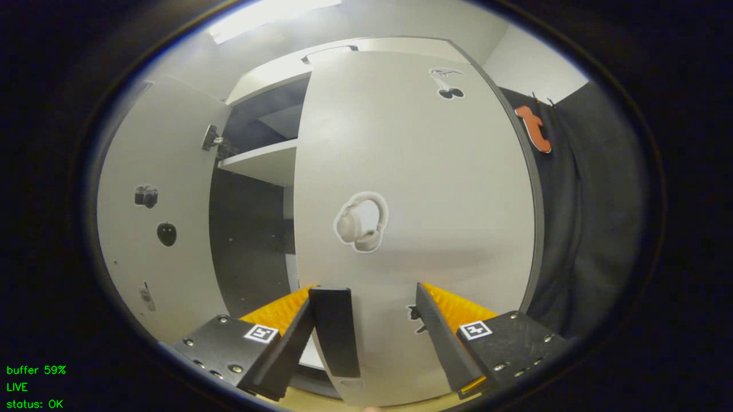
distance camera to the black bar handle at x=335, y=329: 0.116 m.
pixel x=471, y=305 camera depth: 0.092 m.
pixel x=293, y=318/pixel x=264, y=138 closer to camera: Pixel x=293, y=318.
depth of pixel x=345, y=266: 0.146 m.
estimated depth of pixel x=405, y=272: 0.142 m.
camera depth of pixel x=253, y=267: 0.361 m.
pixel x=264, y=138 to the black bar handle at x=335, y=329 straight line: 0.495 m.
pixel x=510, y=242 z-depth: 0.136 m.
